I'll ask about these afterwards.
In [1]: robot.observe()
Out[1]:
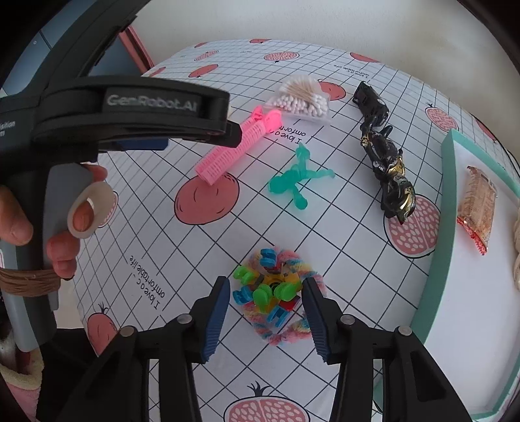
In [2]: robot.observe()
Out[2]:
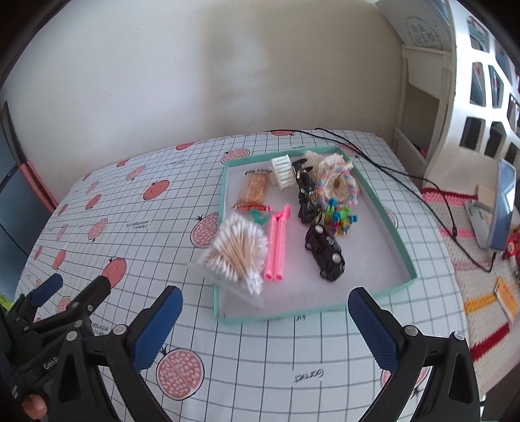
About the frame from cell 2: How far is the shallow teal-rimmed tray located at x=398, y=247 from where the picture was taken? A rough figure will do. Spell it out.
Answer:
Eight inches.
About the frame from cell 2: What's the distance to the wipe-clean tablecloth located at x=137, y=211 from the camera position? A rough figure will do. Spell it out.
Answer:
Fifteen inches.
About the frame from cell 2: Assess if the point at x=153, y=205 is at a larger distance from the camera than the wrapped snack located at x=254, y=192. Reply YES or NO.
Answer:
YES.
